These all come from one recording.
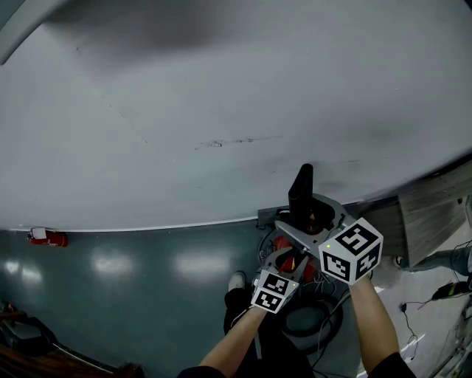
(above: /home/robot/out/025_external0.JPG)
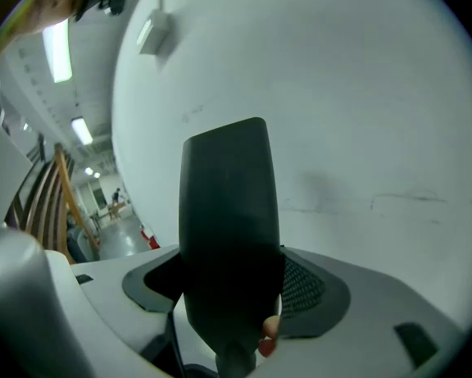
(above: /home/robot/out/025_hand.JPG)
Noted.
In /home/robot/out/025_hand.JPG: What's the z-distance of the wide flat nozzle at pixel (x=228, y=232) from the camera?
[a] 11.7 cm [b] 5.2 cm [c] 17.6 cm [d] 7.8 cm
[d] 7.8 cm

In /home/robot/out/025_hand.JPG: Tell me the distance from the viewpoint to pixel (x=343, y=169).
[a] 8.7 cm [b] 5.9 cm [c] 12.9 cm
[a] 8.7 cm

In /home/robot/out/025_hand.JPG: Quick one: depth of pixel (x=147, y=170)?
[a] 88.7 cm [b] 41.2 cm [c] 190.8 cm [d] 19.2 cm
[b] 41.2 cm

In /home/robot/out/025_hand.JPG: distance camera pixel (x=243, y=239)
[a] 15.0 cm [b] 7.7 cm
[b] 7.7 cm

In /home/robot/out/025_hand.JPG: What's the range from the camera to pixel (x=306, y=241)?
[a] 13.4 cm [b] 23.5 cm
[a] 13.4 cm

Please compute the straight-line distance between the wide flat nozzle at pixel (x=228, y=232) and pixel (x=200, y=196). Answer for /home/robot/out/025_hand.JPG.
3.0 cm

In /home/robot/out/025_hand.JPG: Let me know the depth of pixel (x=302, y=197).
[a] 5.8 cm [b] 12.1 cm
[b] 12.1 cm

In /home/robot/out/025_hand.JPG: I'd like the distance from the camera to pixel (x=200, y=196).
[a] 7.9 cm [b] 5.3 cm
[a] 7.9 cm

